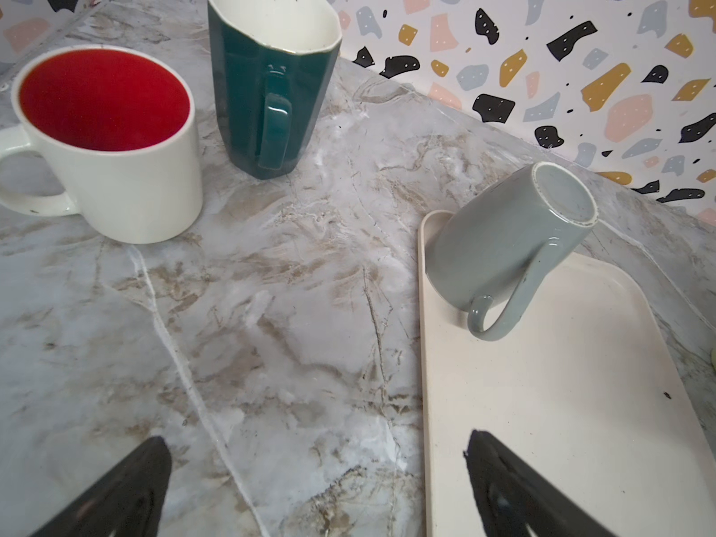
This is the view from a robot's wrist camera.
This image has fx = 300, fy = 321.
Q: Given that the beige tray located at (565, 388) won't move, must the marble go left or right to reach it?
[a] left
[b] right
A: b
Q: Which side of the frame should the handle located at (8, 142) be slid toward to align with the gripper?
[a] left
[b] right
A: b
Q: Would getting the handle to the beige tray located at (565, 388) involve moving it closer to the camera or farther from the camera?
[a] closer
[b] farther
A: b
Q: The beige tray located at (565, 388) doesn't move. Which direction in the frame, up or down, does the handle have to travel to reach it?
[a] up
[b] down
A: b
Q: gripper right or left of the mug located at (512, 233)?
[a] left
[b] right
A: a
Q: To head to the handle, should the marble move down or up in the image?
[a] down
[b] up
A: b
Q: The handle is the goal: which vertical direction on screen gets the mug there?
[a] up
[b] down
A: a
